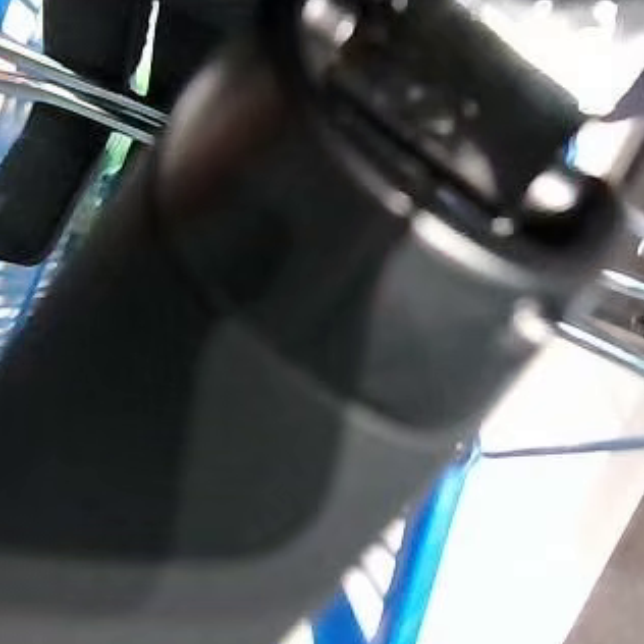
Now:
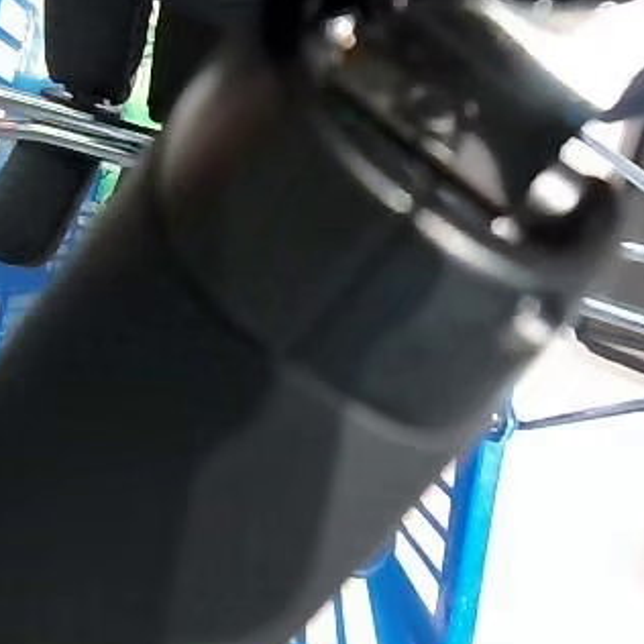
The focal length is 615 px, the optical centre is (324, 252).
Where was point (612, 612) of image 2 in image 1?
[543, 568]
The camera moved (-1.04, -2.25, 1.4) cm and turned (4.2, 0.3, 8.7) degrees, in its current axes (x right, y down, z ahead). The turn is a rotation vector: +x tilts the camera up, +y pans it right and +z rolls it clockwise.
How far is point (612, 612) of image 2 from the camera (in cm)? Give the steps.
Same point in image 1: (543, 568)
Lens distortion: small
Corrected for the turn = (543, 568) rotated by (-4.2, -0.3, -8.7) degrees = (598, 588)
Parallax in y = 588 − 612 = -24 px
Pixels from centre = 588 − 252 = 336 px
Depth = (focal length × move down − pixels from centre × move ahead) ÷ parallax = (615 × (-2.25) − 336 × 1.4) ÷ (-24) = (-1383.75 − 470.4) ÷ (-24) = -1854.15 ÷ (-24) = 77.3 cm
